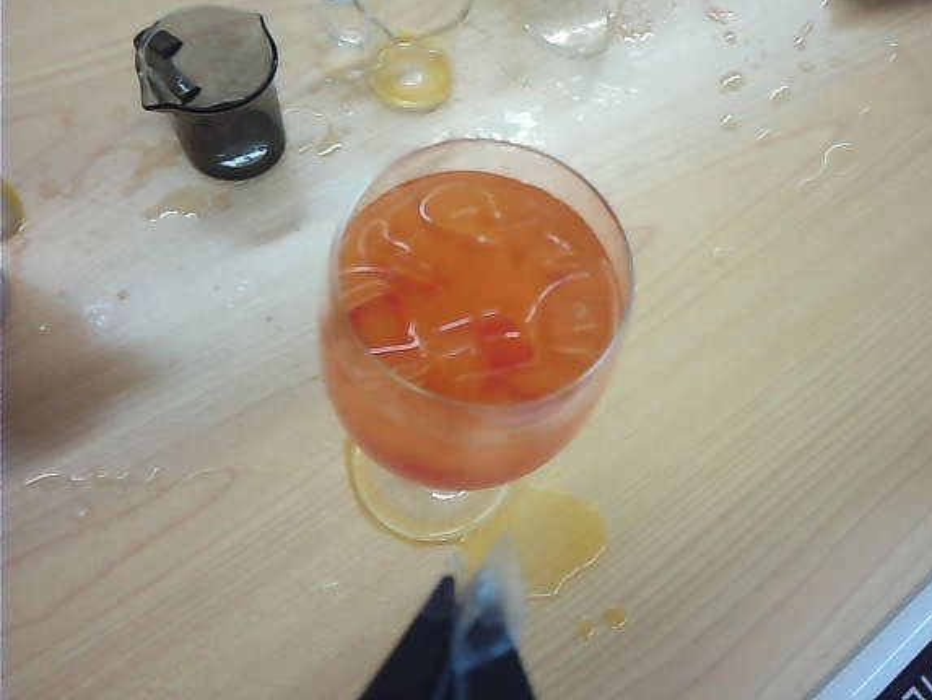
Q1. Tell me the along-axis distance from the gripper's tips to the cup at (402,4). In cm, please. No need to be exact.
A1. 40

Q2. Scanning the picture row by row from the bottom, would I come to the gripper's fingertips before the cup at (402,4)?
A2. yes

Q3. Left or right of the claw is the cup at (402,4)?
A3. left

